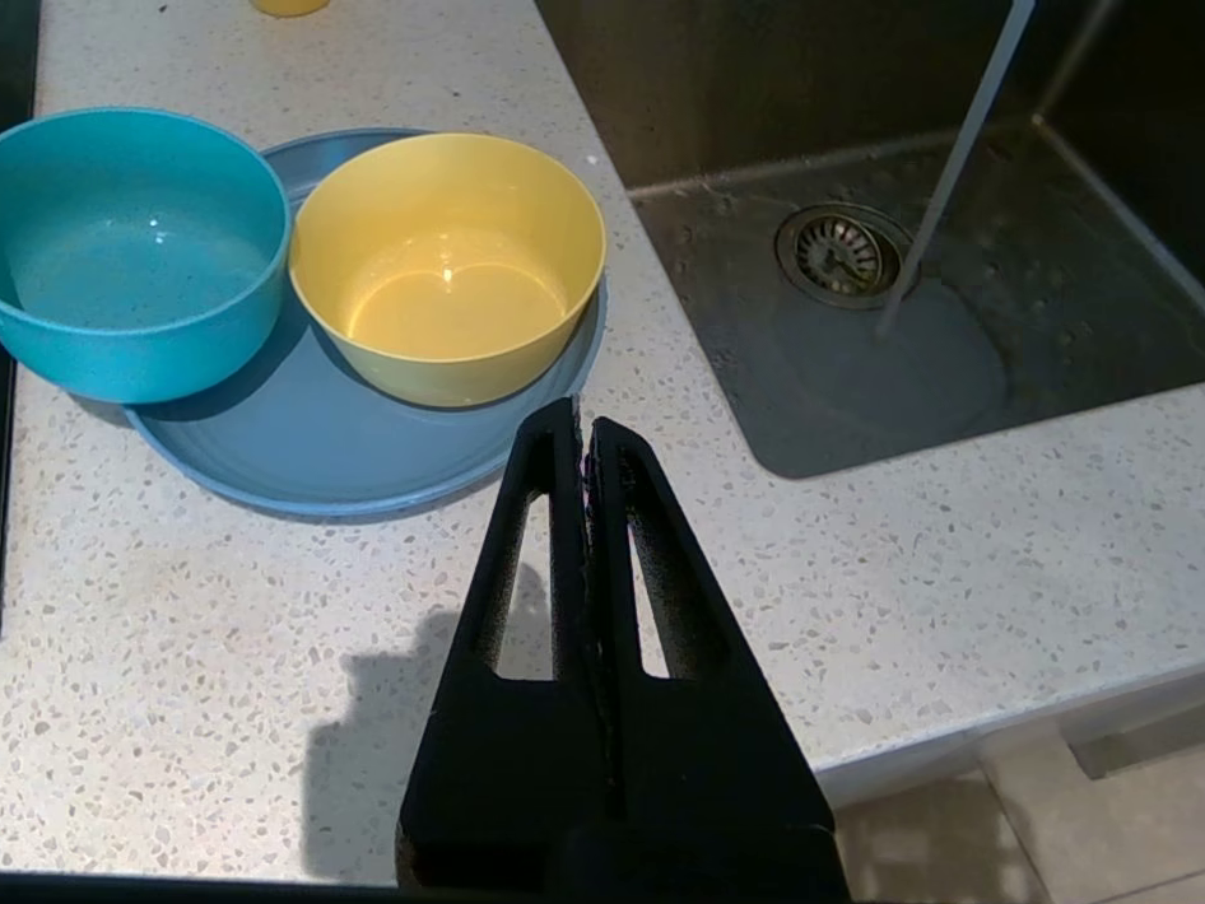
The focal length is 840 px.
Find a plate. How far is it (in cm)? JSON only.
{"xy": [292, 441], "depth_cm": 32.1}
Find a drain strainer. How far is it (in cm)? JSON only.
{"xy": [841, 243], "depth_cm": 66.1}
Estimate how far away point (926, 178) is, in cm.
68.6
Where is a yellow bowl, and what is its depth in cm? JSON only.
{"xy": [450, 231], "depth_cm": 36.3}
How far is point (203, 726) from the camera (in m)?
0.270
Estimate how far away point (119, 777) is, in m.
0.261
